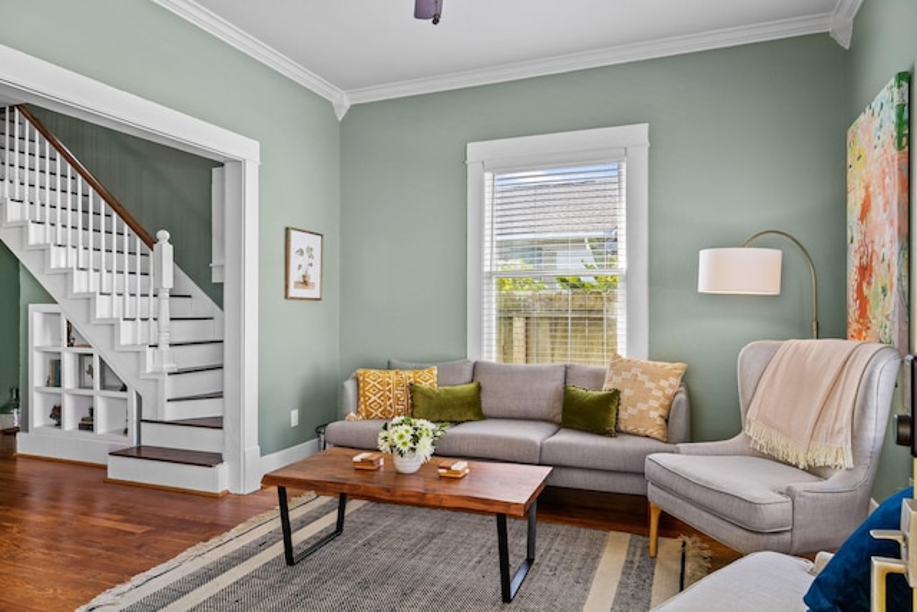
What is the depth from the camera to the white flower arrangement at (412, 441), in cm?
272.9
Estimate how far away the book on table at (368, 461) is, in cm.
284.6
